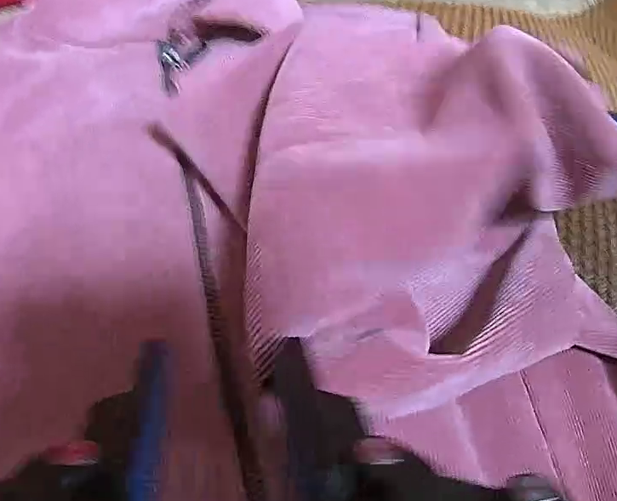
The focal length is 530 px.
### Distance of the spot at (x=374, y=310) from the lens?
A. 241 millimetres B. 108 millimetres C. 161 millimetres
C.

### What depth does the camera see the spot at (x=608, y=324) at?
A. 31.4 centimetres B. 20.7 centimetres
B.

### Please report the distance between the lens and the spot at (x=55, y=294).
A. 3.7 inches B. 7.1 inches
B.

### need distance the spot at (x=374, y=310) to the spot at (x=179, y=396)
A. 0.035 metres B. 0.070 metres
B.

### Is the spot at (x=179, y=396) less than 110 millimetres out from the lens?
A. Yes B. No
B.

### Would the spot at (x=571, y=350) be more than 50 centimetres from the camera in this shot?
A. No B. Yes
A.

